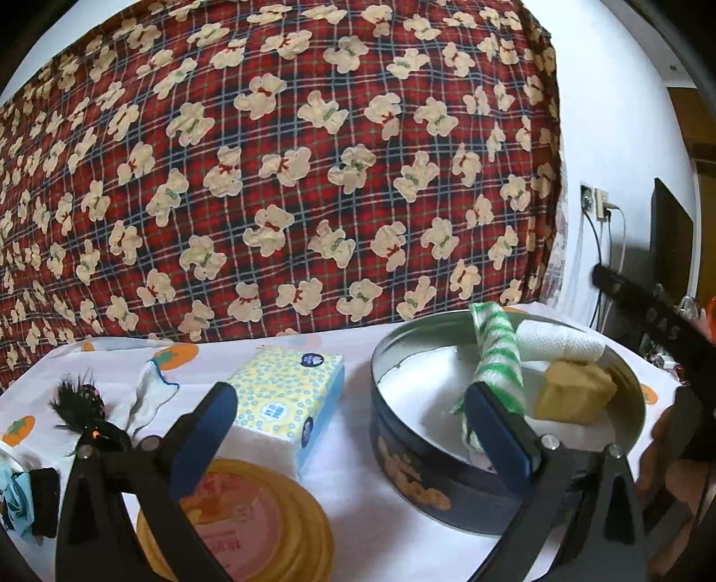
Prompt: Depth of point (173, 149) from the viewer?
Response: 29 cm.

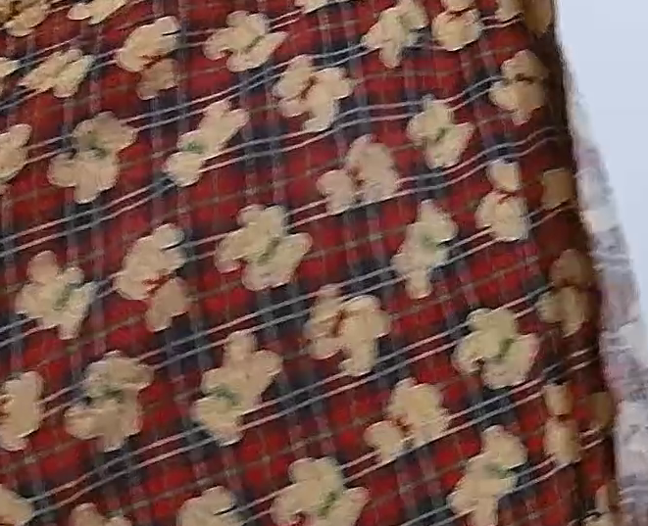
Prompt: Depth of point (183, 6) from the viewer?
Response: 53 cm.

